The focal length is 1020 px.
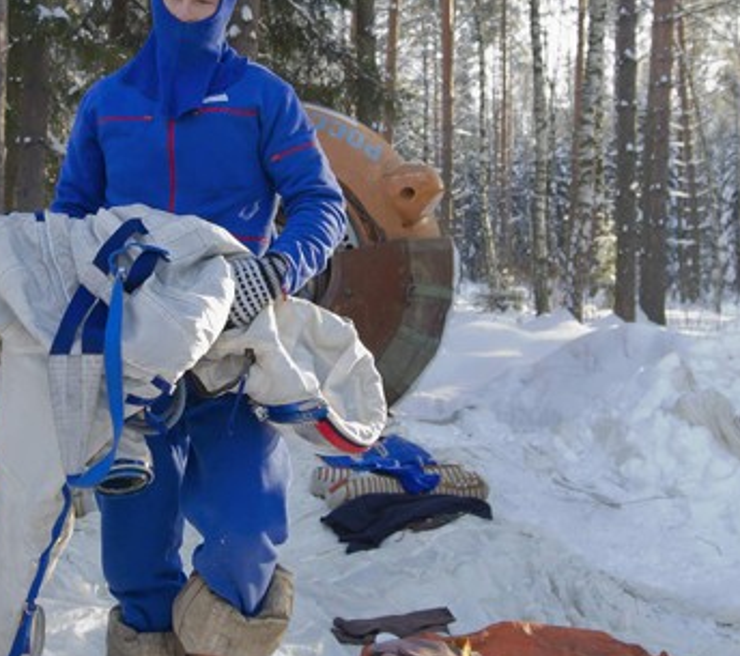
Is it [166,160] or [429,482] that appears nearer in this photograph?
[166,160]

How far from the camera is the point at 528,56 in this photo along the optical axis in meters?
33.5

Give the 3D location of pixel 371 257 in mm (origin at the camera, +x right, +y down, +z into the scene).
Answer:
(-1, -456, 6754)

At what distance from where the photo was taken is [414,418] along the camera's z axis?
7365 millimetres

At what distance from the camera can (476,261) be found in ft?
143

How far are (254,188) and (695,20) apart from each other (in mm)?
26707

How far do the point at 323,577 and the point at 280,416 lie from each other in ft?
7.15

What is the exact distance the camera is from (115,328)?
5.71 ft

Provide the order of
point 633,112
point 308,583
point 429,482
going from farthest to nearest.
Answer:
point 633,112
point 429,482
point 308,583

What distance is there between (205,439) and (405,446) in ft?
11.2

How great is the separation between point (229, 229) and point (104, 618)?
65.4 inches

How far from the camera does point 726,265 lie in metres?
44.1

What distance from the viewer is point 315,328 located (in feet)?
7.14

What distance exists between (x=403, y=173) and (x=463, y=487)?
8.03 ft

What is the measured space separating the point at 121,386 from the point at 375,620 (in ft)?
6.50

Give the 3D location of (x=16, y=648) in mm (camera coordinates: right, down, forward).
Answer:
(-669, 606, 1823)

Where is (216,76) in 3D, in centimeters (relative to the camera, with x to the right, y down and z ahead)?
(-34, -56, 230)

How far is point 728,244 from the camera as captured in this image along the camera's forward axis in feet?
146

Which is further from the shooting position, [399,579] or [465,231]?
[465,231]

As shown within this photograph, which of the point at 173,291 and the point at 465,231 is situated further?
the point at 465,231

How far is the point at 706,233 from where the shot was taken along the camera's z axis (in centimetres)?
4340

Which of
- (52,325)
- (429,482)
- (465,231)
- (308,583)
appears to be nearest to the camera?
(52,325)

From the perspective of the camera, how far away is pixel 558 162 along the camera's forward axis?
40.0 metres
